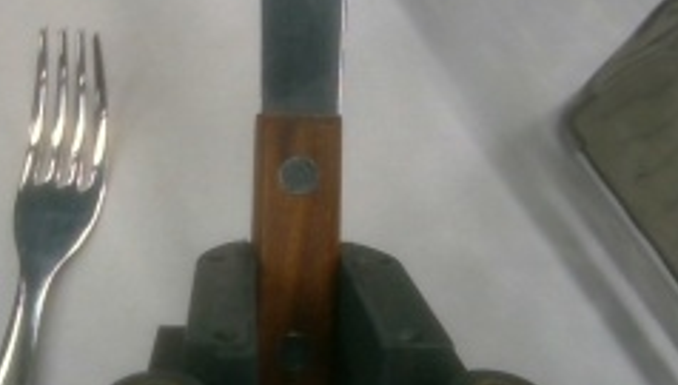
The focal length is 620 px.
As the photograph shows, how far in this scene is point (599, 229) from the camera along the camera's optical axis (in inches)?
7.30

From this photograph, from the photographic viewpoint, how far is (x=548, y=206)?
0.19 metres

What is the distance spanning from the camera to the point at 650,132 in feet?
0.54

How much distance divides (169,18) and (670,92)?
0.441ft

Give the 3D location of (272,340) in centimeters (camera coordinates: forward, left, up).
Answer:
(8.4, 0.9, -2.1)

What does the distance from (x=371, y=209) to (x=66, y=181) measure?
0.09 m

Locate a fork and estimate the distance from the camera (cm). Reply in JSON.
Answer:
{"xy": [49, 209], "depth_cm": 16.4}

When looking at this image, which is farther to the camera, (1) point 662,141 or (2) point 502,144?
(2) point 502,144

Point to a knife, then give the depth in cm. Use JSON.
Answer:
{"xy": [294, 195], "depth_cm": 8.5}

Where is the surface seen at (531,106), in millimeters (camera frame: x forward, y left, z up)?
(196, -55, 24)

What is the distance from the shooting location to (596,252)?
0.18 metres

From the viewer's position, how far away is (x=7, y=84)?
176mm

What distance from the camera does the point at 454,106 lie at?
0.19 m

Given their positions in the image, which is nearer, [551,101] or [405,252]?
[405,252]

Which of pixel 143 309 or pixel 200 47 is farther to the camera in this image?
pixel 200 47

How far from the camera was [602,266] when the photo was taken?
18.2cm

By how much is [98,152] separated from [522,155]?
4.82 inches

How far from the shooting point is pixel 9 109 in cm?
17.4

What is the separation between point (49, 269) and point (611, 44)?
0.585ft
